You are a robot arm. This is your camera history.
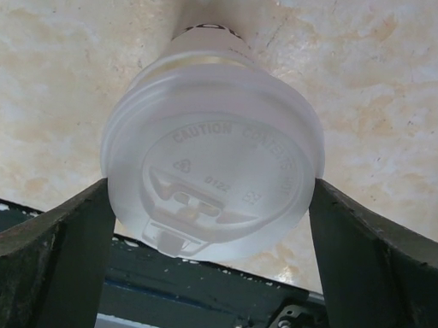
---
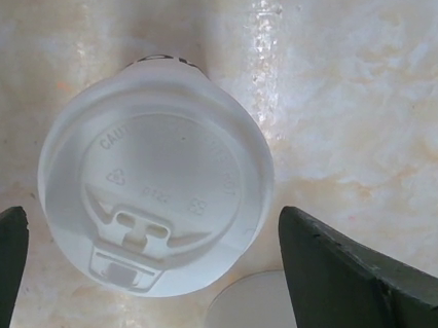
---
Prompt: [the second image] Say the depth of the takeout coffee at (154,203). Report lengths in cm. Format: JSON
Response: {"answer_cm": 16.1}

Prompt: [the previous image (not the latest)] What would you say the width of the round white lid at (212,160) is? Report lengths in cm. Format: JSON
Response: {"answer_cm": 8.3}

